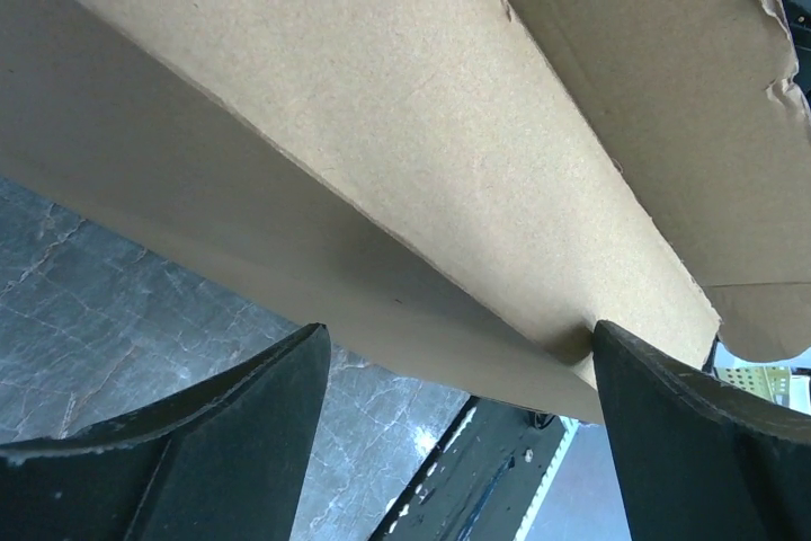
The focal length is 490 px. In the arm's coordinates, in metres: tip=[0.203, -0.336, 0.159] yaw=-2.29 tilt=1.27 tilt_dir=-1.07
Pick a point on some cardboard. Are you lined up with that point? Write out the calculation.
Cardboard: at (342, 151)
Where the gripper would land, going straight down: (458, 332)
Offset right in the picture ≈ -0.060 m
Offset up in the picture ≈ 0.028 m
Picture right, in the arm's axes = (cos(yaw), sin(yaw)) = (cos(-2.29), sin(-2.29)) = (-0.659, -0.752)
Picture up, in the arm's axes = (-sin(yaw), cos(yaw)) = (0.752, -0.659)
Move = offset right · picture right + offset up · picture up = -0.060 · (-0.659, -0.752) + 0.028 · (0.752, -0.659) = (0.061, 0.027) m
New position = tip + move = (0.203, -0.336) + (0.061, 0.027) = (0.264, -0.309) m
Length of the move = √(0.061² + 0.027²) = 0.067 m
Lined up (within 0.02 m)? 0.067 ≥ 0.02, so no
